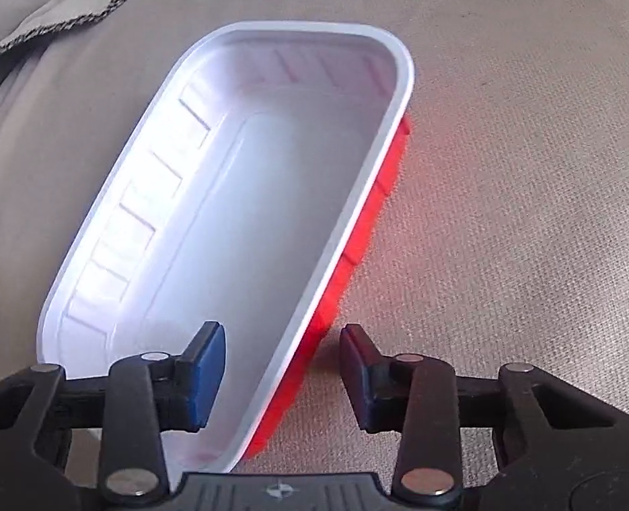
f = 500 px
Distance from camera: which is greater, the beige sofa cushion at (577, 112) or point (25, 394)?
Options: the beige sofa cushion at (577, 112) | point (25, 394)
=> the beige sofa cushion at (577, 112)
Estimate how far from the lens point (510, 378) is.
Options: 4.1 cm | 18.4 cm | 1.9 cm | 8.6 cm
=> 8.6 cm
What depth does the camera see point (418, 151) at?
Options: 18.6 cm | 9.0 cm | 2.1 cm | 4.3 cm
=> 18.6 cm
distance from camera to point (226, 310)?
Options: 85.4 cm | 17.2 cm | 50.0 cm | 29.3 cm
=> 17.2 cm
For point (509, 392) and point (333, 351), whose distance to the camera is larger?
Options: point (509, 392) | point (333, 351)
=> point (333, 351)
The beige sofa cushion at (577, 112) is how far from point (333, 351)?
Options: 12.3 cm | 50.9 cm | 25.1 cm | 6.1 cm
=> 12.3 cm
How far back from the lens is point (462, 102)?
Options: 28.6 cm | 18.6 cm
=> 18.6 cm
